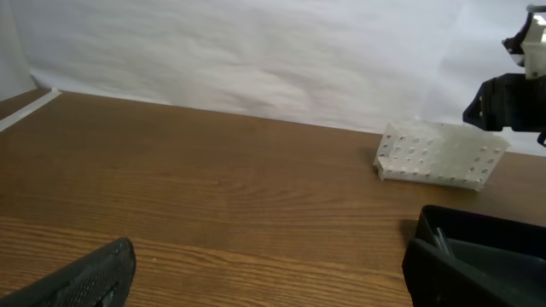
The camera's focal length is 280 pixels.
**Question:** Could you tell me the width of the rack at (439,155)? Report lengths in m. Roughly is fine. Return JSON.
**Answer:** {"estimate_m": 0.10}

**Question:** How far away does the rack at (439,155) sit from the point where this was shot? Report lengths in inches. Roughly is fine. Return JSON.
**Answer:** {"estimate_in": 18}

